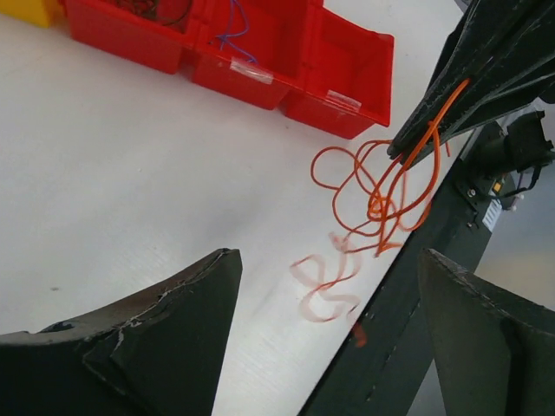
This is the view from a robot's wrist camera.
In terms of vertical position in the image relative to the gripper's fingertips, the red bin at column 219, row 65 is further up.
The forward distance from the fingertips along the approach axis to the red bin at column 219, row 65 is 28.3cm.
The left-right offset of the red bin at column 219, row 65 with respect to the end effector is 11.7cm to the left.
